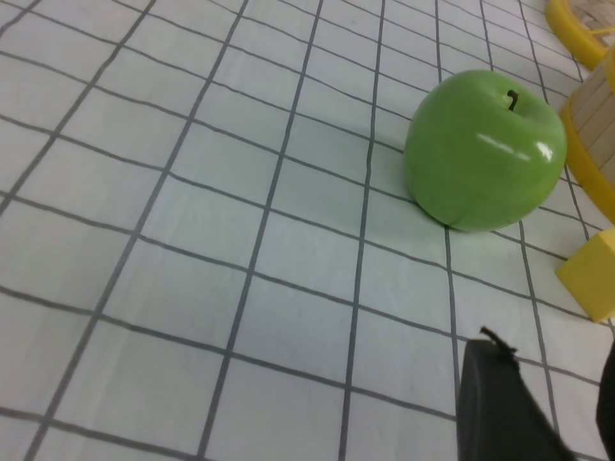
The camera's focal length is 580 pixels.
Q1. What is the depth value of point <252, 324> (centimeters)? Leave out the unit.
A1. 23.2

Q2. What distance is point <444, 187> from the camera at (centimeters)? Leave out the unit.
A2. 28.5

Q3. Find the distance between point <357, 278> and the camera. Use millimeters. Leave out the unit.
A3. 266

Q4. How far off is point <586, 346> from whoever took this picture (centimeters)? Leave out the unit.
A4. 29.0

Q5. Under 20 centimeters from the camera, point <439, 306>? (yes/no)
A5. no

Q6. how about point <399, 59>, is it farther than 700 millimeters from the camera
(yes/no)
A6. no

